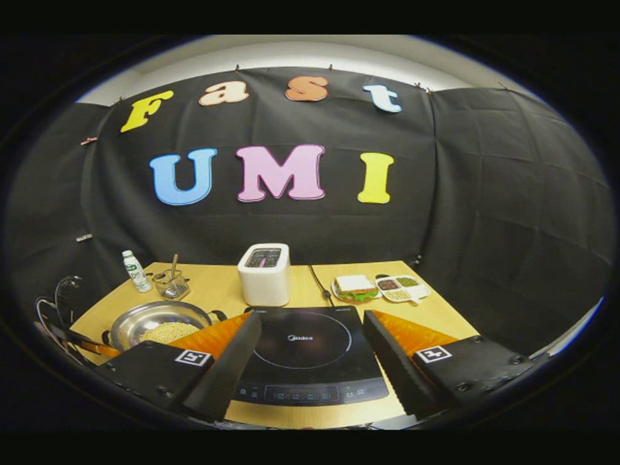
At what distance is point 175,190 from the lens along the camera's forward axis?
0.729 m

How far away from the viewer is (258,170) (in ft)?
2.446

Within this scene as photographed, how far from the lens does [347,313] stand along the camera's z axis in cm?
41.3

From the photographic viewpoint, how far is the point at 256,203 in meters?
0.797

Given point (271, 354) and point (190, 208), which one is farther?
point (190, 208)

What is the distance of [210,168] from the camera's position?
0.719m

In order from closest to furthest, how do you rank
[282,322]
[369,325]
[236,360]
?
[236,360] < [369,325] < [282,322]

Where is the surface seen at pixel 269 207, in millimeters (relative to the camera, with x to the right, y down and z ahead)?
(-169, -121, 810)

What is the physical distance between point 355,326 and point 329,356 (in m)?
0.111

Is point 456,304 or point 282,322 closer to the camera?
point 282,322

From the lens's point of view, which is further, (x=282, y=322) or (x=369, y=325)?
(x=282, y=322)

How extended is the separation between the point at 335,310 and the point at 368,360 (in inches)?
7.06

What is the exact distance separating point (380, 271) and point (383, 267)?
4.4 centimetres

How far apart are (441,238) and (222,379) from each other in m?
1.061

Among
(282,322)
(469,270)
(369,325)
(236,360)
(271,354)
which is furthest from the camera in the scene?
(469,270)

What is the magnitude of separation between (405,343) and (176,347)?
122mm

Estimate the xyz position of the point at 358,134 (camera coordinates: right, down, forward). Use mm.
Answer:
(210, -490, 725)

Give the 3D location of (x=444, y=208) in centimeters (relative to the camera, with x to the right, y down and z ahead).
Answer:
(67.7, -15.7, 80.1)

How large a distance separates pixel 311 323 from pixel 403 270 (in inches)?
19.90

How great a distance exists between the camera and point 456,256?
29.49 inches

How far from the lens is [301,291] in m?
0.600

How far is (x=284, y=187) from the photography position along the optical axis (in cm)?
78.5

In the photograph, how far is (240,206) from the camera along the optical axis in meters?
0.797
